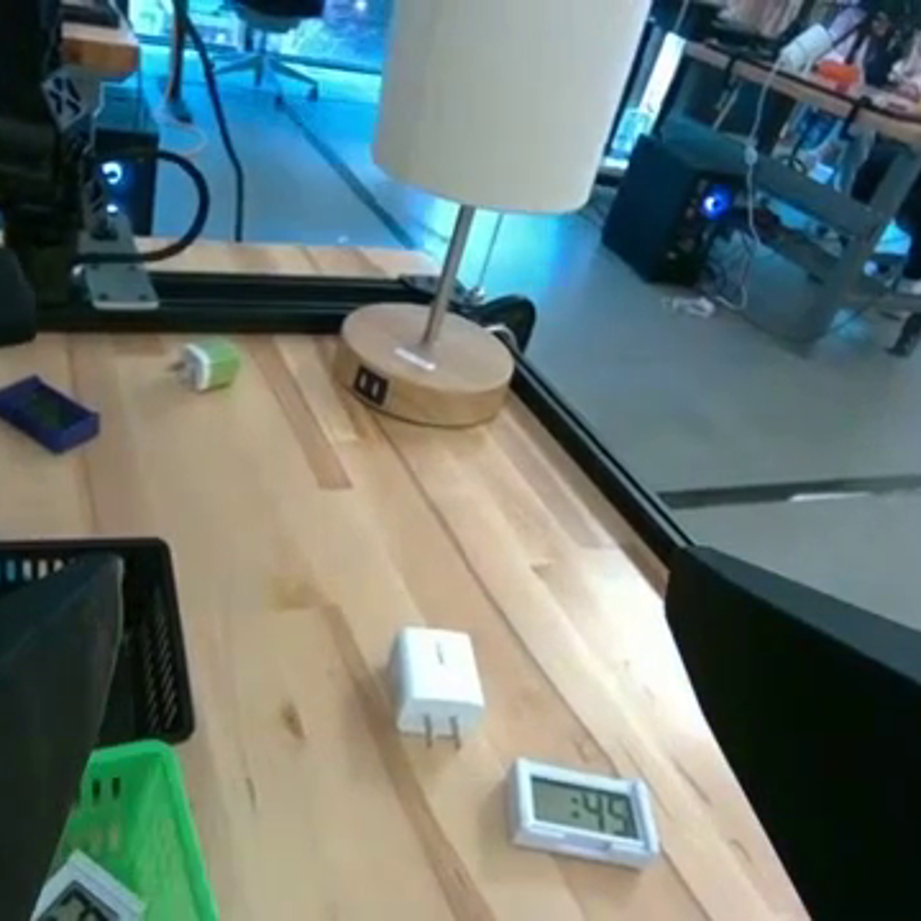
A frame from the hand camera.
Query: Do we move right or left to line up with the clock seen at [579, 814]? Answer in a sentence.
Result: Compared with the jaws, the clock seen at [579, 814] is off to the right.
Query: Given the wrist camera frame, should the end effector be moved up or down to point directly at the clock seen at [579, 814]? Answer in a sentence.
Result: Pointing the TCP at the clock seen at [579, 814] means moving it in the image down.
Query: Estimate the straight-line distance from the gripper tips to the green basket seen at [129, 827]. Answer in a sentence.
Result: The gap from the gripper tips to the green basket is around 25.5 cm.
